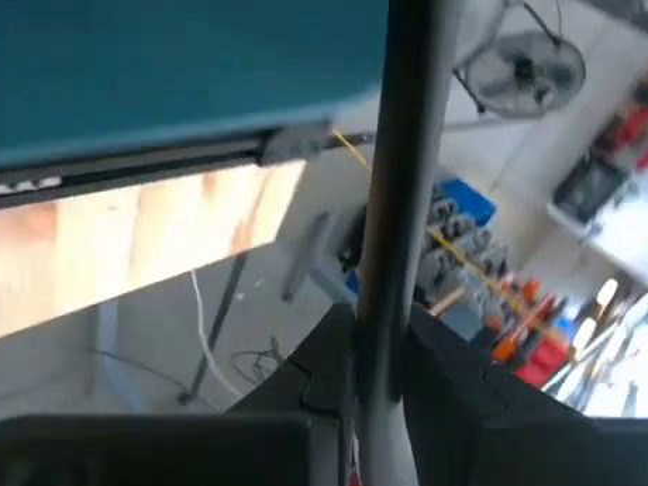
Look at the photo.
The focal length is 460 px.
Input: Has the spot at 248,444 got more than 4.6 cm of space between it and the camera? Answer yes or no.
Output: no
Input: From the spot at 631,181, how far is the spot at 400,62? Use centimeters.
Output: 458
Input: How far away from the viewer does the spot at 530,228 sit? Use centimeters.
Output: 438
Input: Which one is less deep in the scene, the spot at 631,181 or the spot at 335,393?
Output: spot at 335,393
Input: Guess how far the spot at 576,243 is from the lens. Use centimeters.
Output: 419
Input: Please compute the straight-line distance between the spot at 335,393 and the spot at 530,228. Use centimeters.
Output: 476
